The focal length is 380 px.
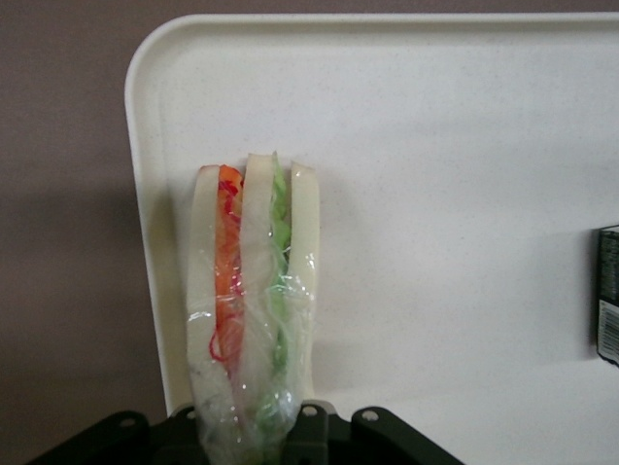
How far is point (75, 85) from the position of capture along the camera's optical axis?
0.17 metres

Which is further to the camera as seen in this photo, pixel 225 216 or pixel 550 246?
pixel 550 246

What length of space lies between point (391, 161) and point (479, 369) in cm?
12.7

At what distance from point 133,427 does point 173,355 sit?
0.08 meters

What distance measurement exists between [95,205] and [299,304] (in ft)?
0.37

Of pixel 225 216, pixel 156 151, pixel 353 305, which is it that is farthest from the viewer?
pixel 353 305

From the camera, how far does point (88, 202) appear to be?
0.18 m

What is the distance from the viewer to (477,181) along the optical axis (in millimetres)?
186

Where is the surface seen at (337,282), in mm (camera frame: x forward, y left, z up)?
(192, -14, -26)

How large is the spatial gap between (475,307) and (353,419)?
0.391ft

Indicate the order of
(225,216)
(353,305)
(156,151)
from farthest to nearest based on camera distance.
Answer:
(353,305), (156,151), (225,216)

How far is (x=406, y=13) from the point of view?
0.17 metres

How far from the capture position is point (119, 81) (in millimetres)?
168

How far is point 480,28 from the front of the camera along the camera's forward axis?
6.68 inches

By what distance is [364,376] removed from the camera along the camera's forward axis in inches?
8.06

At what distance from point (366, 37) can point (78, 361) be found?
0.702ft

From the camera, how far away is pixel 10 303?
18.6 centimetres

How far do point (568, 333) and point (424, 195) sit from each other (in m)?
0.12

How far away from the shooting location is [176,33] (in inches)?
6.23

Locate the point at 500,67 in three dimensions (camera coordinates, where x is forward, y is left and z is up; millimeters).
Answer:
(175, -89, 77)

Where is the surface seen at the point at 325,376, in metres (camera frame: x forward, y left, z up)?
(0.203, -0.008, -0.078)

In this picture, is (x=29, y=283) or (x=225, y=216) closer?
(x=225, y=216)

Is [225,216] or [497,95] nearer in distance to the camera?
[225,216]
